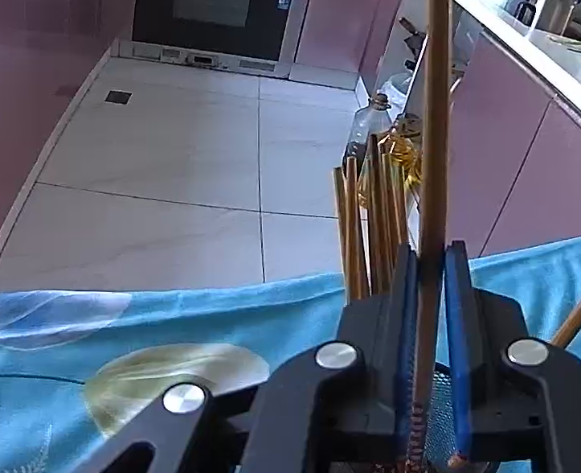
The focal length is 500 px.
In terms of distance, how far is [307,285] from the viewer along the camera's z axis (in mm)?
418

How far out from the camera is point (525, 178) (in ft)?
3.27

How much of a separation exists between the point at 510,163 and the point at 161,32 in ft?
6.03

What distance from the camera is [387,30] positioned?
2.08 meters

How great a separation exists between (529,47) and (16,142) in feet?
4.60

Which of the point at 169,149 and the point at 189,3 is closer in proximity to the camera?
the point at 169,149

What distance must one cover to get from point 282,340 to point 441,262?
27.6 centimetres

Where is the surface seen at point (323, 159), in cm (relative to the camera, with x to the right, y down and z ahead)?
(13.1, -30.4, 195.5)

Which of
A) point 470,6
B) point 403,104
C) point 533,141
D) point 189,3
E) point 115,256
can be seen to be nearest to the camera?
point 533,141

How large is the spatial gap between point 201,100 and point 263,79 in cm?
41.8

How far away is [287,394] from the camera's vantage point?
8.0 centimetres

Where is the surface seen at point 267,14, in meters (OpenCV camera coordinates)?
(-0.146, -1.030, 2.186)

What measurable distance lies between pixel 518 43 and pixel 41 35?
4.491 ft

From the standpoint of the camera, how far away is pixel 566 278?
47.9 cm

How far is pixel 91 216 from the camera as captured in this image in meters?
1.48

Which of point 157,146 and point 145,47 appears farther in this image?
point 145,47

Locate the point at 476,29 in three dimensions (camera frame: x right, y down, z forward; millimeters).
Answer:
(538, -610, 1296)

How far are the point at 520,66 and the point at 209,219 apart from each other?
3.405 feet

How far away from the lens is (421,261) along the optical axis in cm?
12.1

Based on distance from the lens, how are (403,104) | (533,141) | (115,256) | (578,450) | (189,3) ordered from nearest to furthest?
(578,450) → (533,141) → (115,256) → (403,104) → (189,3)

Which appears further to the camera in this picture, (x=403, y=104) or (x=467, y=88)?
(x=403, y=104)

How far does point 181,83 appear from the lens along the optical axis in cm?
221.9

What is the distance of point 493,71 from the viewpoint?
1130 millimetres
